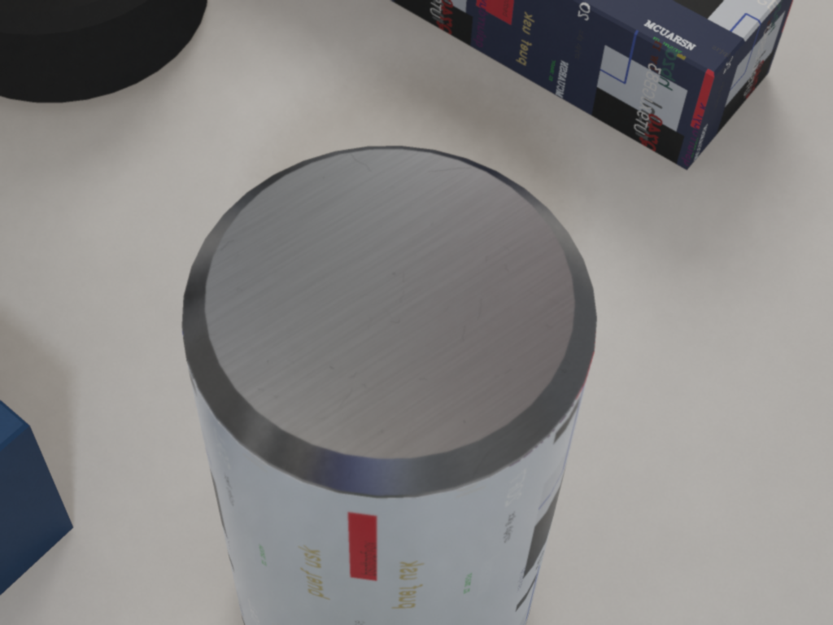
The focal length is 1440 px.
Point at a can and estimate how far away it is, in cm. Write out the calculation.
Position in the image: (388, 387)
Endpoints: (192, 385), (586, 385)
Apparent size = 586 − 192 = 394 px
Physical size ≈ 6.1 cm
Depth = focal length × physical size ÷ apparent size = 1440 × 6.1 ÷ 394 = 22.3 cm
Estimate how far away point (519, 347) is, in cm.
22.1
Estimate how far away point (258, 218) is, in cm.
23.3
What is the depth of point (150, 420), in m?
0.350
